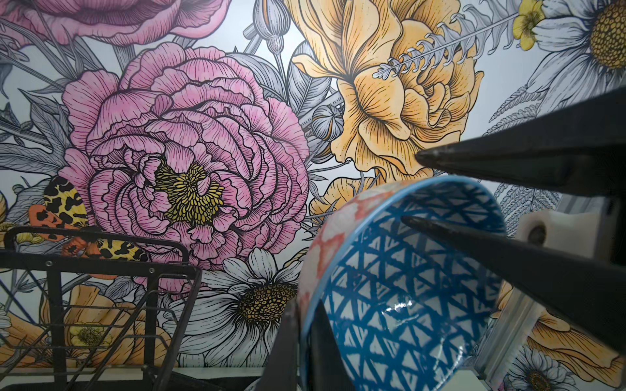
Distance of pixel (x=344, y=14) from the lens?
0.304 m
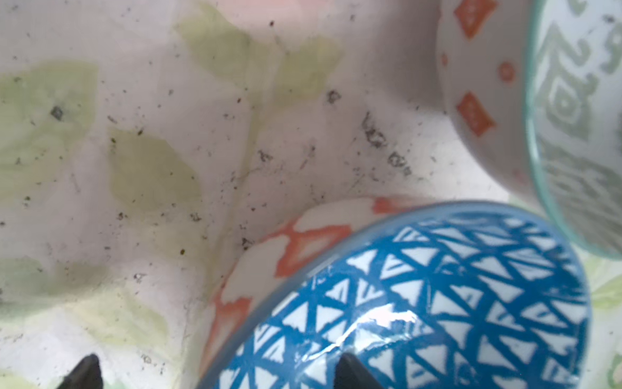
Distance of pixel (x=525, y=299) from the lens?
0.122 m
